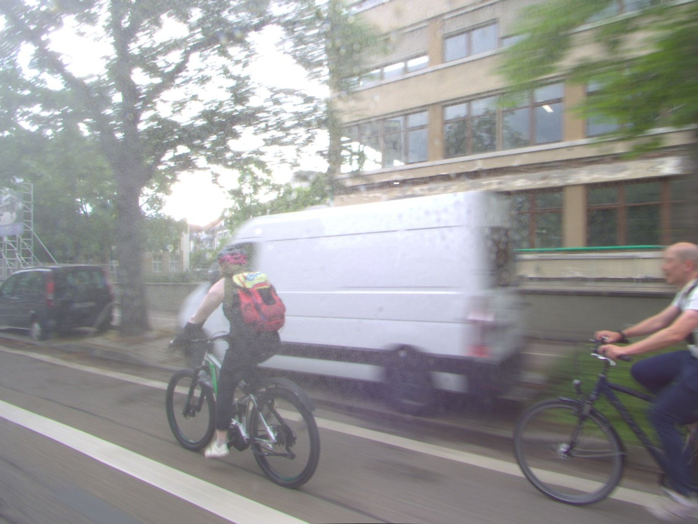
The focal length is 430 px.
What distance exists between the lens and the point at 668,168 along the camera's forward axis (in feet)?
47.8

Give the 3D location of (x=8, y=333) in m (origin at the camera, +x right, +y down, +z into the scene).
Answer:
(-8.94, 1.81, 11.62)

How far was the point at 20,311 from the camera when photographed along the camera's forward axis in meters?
11.3

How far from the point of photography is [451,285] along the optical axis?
4.56 m

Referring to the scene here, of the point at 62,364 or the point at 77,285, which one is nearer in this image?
the point at 62,364

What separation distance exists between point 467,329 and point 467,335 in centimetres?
6

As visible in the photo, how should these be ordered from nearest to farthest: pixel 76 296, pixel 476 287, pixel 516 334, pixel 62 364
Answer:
pixel 476 287 < pixel 516 334 < pixel 62 364 < pixel 76 296

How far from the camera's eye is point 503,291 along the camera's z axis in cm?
479

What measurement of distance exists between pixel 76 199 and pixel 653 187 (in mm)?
18907

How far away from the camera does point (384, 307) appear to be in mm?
5000

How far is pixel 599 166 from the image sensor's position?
52.2ft

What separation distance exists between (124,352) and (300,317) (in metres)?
6.64

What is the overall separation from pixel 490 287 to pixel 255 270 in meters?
2.60

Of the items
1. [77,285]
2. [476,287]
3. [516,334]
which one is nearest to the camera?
[476,287]

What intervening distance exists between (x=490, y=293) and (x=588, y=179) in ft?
46.6

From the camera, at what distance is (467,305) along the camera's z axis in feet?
14.6

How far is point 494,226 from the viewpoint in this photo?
482 cm

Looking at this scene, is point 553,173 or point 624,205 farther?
point 553,173

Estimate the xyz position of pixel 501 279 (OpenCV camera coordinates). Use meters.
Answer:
(1.60, 0.17, 4.40)

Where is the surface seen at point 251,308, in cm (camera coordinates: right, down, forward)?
(-70, 33, 313)

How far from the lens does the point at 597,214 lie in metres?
19.9

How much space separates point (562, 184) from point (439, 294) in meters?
14.4

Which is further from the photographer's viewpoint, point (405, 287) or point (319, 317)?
point (319, 317)
